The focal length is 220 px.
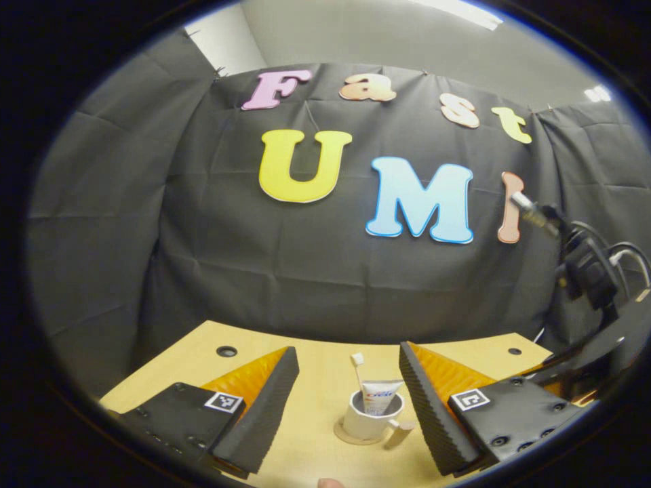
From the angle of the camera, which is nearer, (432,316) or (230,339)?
(230,339)

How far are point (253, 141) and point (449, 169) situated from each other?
2.537 ft

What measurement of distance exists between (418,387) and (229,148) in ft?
3.147

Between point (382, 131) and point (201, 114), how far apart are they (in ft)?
3.015

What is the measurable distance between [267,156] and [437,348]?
968 mm

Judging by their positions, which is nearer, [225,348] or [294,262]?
[225,348]

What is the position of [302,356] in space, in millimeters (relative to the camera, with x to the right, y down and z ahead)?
(-71, 339, 509)

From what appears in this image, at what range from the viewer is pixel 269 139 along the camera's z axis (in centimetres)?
73.7

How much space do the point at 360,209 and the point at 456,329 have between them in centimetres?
61.0

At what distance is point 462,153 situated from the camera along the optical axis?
68.6cm

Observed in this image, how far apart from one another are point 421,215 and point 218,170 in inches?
30.86

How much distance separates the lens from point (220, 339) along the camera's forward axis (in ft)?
1.699

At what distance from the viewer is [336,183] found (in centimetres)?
70.5

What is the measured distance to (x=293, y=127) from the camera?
2.416 feet

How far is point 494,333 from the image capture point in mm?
617

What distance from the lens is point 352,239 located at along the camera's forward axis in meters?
0.687

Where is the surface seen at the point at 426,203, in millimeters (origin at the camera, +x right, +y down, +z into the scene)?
(344, -161, 676)

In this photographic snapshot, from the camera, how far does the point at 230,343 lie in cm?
50.8

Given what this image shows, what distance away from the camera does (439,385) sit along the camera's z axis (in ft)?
0.237

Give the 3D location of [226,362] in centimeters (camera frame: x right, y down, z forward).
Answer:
(-24.9, 31.7, 40.7)
